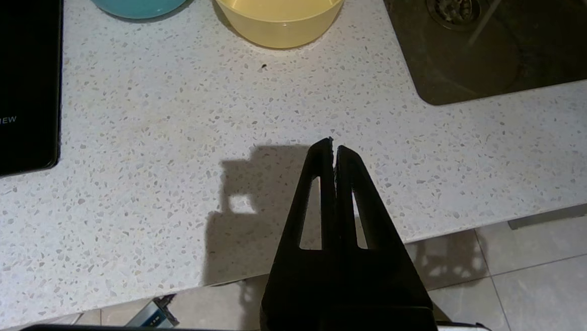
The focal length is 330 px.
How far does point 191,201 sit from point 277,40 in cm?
13.8

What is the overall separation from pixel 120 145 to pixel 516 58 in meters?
0.33

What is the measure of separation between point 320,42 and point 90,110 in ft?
0.63

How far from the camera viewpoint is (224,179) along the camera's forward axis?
9.33 inches

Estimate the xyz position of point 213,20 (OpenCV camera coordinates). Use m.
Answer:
(-0.069, -0.125, 0.283)

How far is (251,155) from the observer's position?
0.24 meters

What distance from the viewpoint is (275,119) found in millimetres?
253

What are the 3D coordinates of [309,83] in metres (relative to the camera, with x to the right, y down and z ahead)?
(0.013, -0.066, 0.264)

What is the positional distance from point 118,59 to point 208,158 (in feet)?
0.39

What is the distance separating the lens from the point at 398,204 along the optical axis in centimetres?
23.2

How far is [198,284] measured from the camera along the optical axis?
218 millimetres

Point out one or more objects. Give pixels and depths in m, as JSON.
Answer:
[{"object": "yellow bowl", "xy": [278, 10], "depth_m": 0.288}]

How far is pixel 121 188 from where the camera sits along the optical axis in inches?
9.26

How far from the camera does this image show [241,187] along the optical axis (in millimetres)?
235

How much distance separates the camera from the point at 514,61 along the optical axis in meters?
0.28
